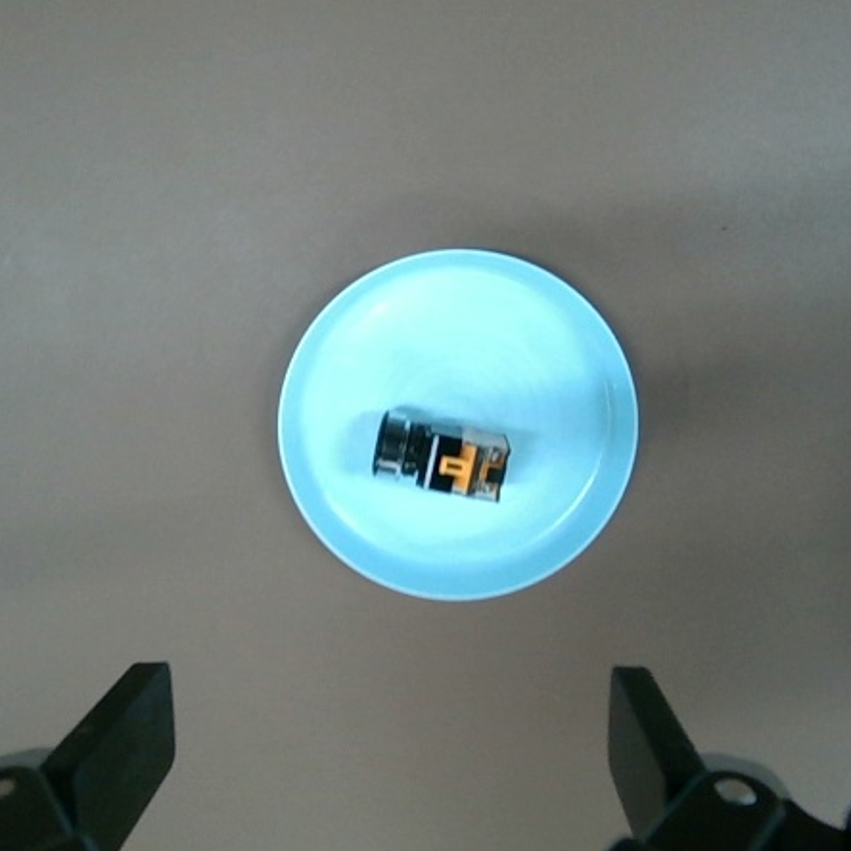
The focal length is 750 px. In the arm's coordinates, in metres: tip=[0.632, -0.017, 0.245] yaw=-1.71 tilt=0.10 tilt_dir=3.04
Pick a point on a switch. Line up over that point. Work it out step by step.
Switch: pixel (443, 462)
Going straight down, the gripper lands at: (414, 472)
Error right in the image ≈ 0.015 m
Error up in the image ≈ 0.004 m
Image right, in the arm's axes = (cos(yaw), sin(yaw)) = (cos(-1.71), sin(-1.71)) = (-0.139, -0.990)
Image up, in the arm's axes = (-sin(yaw), cos(yaw)) = (0.990, -0.139)
Move = error right × image right + error up × image up = 0.015 × (-0.139, -0.990) + 0.004 × (0.990, -0.139) = (0.002, -0.015) m
New position = tip + move = (0.632, -0.017) + (0.002, -0.015) = (0.634, -0.032) m
Distance to move = √(0.002² + (-0.015)²) = 0.015 m
Lined up already (within 0.02 m)? 0.015 < 0.02, so yes
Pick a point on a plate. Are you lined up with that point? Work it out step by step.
Plate: pixel (372, 334)
Going straight down, the gripper lands at: (414, 472)
Error right in the image ≈ -0.021 m
Error up in the image ≈ 0.067 m
Image right, in the arm's axes = (cos(yaw), sin(yaw)) = (cos(-1.71), sin(-1.71)) = (-0.139, -0.990)
Image up, in the arm's axes = (-sin(yaw), cos(yaw)) = (0.990, -0.139)
Move = error right × image right + error up × image up = -0.021 × (-0.139, -0.990) + 0.067 × (0.990, -0.139) = (0.069, 0.011) m
New position = tip + move = (0.632, -0.017) + (0.069, 0.011) = (0.701, -0.006) m
Distance to move = √(0.069² + 0.011²) = 0.070 m
Lined up (within 0.02 m)? 0.070 ≥ 0.02, so no
